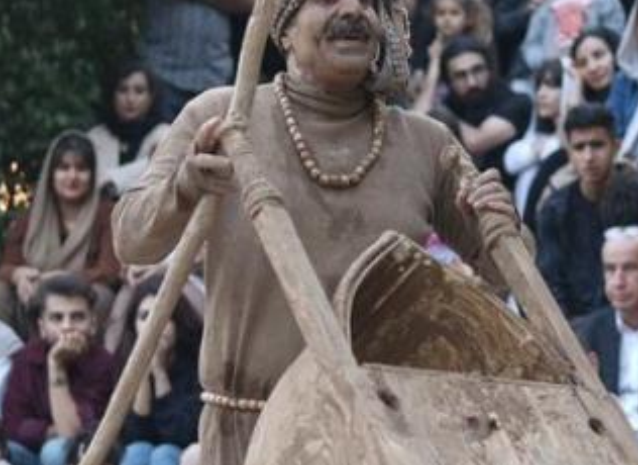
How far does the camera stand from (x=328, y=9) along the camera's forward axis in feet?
26.7

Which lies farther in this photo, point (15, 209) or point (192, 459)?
point (15, 209)

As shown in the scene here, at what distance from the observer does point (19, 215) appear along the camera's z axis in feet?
52.1

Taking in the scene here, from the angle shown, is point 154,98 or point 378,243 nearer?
point 378,243

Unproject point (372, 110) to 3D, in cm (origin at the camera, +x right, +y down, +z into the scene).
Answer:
(13, -29, 829)

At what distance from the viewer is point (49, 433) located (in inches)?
534

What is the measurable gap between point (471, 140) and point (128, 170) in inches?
59.0

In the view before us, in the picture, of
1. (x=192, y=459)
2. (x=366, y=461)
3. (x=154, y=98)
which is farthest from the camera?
(x=154, y=98)

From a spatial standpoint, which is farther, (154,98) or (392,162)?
(154,98)

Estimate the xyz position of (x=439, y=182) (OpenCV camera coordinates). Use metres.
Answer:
(0.29, -0.12, 8.31)

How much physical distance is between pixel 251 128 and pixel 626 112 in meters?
6.69

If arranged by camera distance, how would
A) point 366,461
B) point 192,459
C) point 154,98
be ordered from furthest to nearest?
point 154,98
point 192,459
point 366,461

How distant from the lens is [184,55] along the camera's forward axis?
16.2 m

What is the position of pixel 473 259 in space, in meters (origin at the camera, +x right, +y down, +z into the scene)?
(0.37, 0.07, 8.36)

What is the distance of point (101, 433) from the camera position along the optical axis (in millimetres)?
8435

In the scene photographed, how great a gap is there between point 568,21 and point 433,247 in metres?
2.77

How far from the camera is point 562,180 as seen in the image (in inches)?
556

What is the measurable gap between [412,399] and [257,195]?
0.65 metres

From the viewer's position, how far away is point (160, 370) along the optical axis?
13.4m

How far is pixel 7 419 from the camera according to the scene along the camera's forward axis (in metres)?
13.7

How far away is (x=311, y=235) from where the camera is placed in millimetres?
8120

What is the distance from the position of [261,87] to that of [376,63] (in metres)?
0.29

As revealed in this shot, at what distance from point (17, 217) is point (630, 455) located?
27.9 feet
